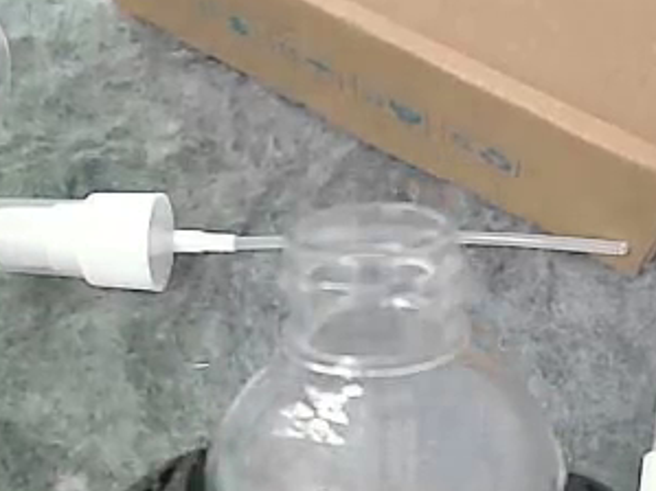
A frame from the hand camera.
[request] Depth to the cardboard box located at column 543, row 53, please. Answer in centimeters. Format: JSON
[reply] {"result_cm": 26.3}
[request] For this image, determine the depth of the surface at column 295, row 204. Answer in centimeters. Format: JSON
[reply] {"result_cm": 25.3}
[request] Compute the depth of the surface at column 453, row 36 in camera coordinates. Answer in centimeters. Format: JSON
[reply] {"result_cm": 26.8}
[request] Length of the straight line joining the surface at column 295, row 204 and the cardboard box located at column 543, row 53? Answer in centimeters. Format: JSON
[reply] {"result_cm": 7.7}
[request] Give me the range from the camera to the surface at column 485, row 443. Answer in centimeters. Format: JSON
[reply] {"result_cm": 11.5}
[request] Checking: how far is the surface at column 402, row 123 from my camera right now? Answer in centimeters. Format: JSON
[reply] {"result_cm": 23.5}
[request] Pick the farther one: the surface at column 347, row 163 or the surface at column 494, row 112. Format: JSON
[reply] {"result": "surface at column 347, row 163"}
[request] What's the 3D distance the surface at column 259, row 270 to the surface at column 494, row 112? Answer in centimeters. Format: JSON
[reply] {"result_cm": 7.6}
